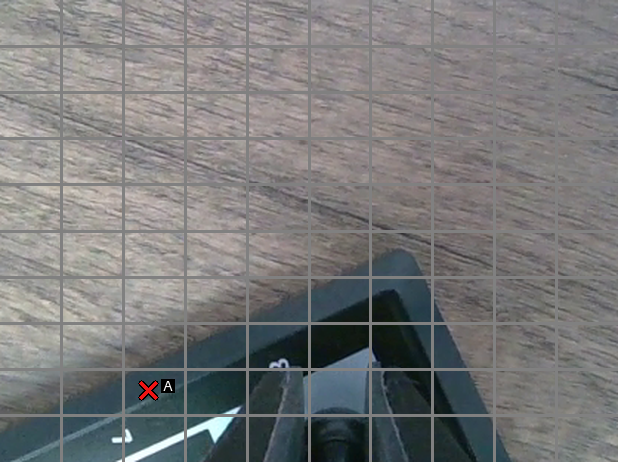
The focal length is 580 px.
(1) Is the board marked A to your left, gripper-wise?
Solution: Yes
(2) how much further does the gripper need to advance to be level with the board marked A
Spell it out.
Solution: Eight millimetres
